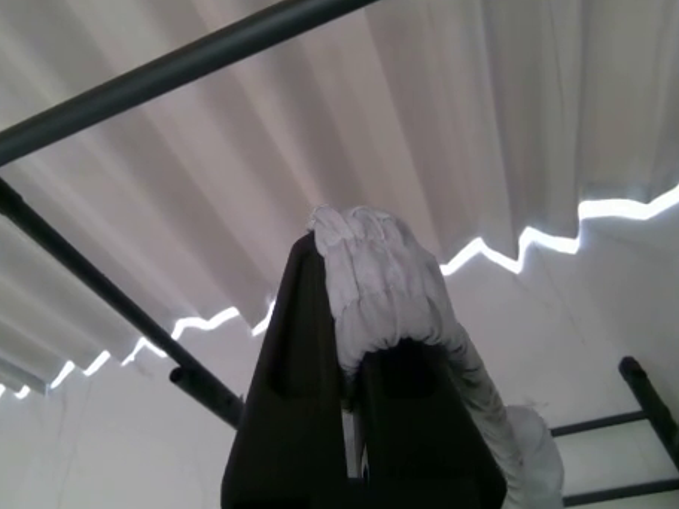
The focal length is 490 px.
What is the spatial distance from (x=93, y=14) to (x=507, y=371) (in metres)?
1.233

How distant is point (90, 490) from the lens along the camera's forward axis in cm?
141.1

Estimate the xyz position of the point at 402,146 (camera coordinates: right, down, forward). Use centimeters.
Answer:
(15.1, -26.3, 119.6)

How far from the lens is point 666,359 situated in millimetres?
1185

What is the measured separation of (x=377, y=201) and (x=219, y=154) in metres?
0.423

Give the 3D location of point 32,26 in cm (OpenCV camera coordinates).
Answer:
(-58.0, -43.4, 85.2)

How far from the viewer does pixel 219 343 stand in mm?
1565

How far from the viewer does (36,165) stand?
1.063 metres

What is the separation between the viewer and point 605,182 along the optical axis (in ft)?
4.506

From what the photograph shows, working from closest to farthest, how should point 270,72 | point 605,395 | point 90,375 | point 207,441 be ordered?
point 270,72 < point 605,395 < point 207,441 < point 90,375

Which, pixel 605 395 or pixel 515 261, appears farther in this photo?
pixel 515 261

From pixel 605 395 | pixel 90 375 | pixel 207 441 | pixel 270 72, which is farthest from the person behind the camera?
pixel 90 375

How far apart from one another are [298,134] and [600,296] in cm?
88.8

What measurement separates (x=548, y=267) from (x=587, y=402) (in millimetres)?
395

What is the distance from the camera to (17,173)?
3.510 ft

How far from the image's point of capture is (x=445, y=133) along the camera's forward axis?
1.187m

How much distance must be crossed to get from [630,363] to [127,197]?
4.129 feet

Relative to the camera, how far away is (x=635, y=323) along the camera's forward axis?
125.4 cm

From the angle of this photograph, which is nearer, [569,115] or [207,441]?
[569,115]

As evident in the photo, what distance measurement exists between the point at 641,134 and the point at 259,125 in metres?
0.935

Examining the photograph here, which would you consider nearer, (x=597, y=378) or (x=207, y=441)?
(x=597, y=378)

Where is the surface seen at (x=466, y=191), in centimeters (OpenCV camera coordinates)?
(33.6, -16.9, 132.7)

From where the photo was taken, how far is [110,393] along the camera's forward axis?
5.287 feet
